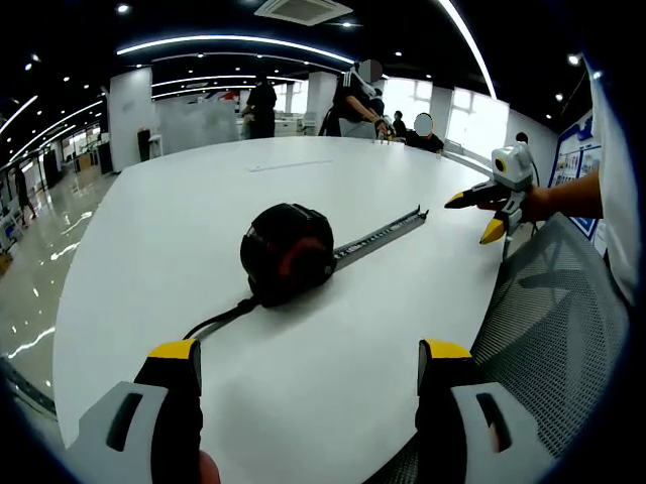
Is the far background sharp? No, the far background looks soft and lacks fine detail.
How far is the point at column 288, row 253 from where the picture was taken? 160 millimeters
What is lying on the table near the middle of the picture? It is a tape measure with part of its blade pulled out.
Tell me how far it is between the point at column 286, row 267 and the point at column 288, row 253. 12 millimeters
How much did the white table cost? The photo can't tell what the white table cost.
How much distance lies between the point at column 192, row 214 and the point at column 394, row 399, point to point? 376 millimeters
